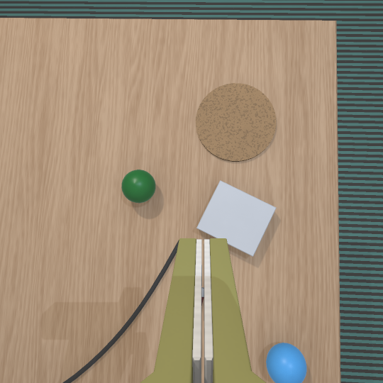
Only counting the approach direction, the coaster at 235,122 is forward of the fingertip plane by 28 cm.
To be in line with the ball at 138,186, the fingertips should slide 7 cm to the left.
